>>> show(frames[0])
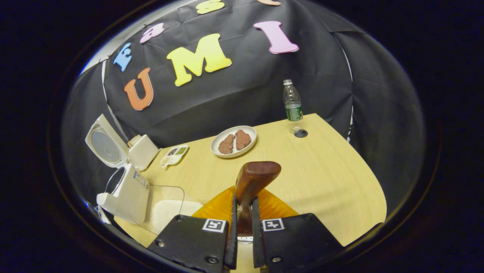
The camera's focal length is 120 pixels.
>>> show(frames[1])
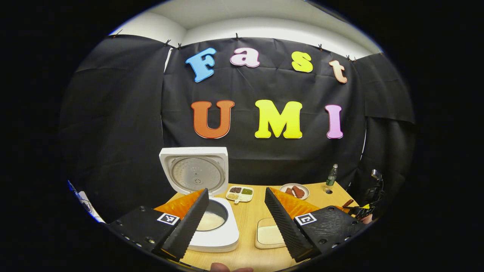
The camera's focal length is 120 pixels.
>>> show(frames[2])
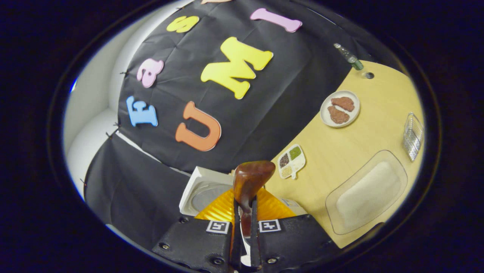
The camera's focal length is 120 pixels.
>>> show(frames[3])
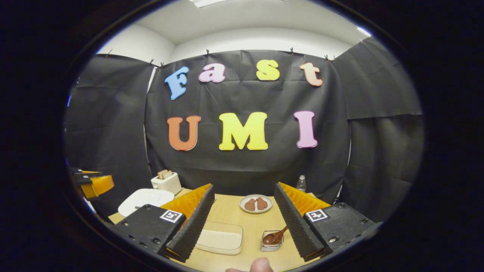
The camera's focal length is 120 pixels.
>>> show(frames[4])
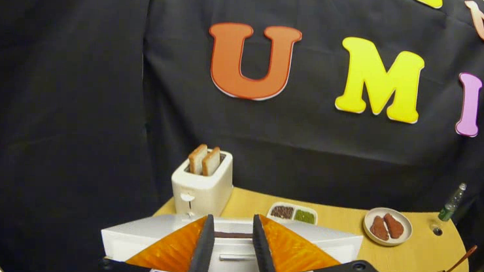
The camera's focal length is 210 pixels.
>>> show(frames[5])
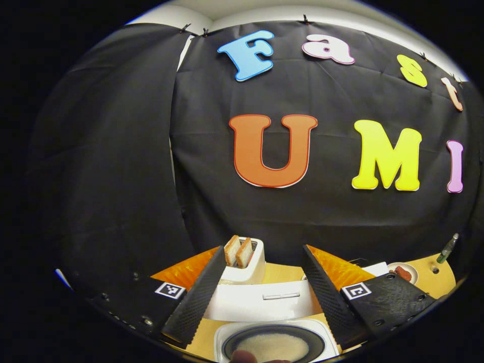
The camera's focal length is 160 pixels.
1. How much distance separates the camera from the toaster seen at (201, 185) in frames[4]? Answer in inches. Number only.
17.6
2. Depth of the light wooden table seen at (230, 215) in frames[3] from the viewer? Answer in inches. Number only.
21.2
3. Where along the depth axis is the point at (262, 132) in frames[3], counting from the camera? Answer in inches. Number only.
34.6
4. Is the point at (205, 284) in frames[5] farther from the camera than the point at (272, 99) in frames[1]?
No.
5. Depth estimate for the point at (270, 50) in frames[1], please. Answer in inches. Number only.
26.3
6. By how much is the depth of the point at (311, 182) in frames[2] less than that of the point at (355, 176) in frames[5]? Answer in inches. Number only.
2.4
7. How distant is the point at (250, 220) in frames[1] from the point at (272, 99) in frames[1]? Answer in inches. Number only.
31.5
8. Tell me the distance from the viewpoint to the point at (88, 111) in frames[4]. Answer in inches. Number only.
21.0
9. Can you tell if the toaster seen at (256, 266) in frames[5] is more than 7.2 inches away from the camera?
Yes.
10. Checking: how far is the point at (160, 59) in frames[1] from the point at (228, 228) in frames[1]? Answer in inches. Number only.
48.3
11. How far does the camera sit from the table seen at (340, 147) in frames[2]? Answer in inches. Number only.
13.5
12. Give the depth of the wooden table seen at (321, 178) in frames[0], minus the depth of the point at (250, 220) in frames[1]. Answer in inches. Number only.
-7.0
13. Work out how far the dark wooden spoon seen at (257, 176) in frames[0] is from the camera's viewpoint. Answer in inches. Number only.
3.1
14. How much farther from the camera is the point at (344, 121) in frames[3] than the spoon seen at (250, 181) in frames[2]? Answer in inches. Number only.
27.1
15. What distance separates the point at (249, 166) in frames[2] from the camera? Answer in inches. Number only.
3.4
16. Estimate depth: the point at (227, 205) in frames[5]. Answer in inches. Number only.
24.8
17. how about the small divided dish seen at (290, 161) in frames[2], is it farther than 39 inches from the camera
No.
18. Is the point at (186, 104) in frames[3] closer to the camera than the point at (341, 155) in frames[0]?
No.
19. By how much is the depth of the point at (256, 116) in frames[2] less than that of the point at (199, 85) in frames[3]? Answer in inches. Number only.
8.5
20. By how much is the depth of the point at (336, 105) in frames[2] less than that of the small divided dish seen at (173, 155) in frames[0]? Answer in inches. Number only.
5.7
